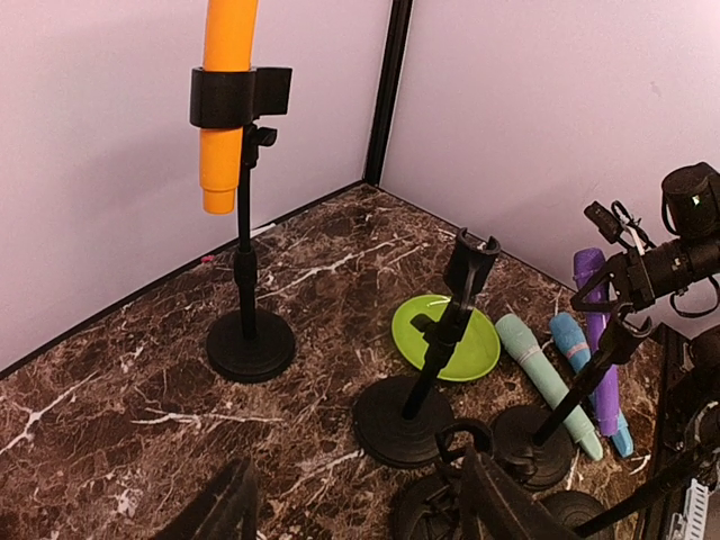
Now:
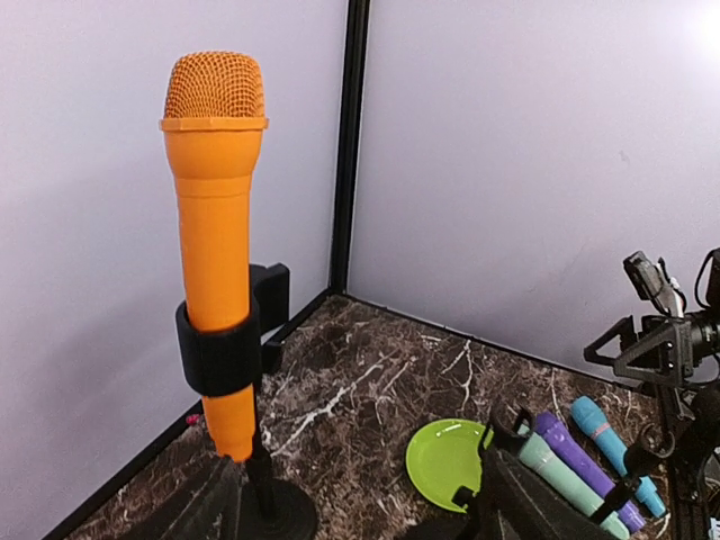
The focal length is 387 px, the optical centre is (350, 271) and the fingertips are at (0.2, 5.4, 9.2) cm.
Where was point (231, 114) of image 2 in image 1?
out of view
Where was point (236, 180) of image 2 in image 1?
out of view
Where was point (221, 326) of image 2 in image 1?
[222, 70]
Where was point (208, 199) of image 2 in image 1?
out of view
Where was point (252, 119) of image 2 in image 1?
out of view
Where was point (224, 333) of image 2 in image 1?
[226, 74]
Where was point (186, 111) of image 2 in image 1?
out of view
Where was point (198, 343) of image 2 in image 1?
[205, 81]
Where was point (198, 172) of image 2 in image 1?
out of view
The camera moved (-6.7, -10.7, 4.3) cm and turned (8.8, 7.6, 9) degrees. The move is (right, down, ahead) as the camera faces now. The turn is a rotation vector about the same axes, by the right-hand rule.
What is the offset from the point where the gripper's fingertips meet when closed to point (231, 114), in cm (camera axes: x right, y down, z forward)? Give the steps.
Match in image 1: out of view, so can't triangulate
Depth by eye ≈ 14.2 cm
Right of the camera ≈ -4.8 cm
Down from the camera ≈ -6.3 cm
Offset = (right, down, depth) - fingertips = (-4.8, -6.3, 14.2) - (0.2, 5.4, 9.2) = (-5.0, -11.7, 5.0) cm
Between the fingers? no
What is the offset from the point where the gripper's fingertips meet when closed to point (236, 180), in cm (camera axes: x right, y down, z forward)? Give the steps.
Match in image 1: out of view, so can't triangulate
Depth by eye ≈ 15.8 cm
Right of the camera ≈ -4.9 cm
Down from the camera ≈ -3.9 cm
Offset = (right, down, depth) - fingertips = (-4.9, -3.9, 15.8) - (0.2, 5.4, 9.2) = (-5.1, -9.3, 6.6) cm
Between the fingers? no
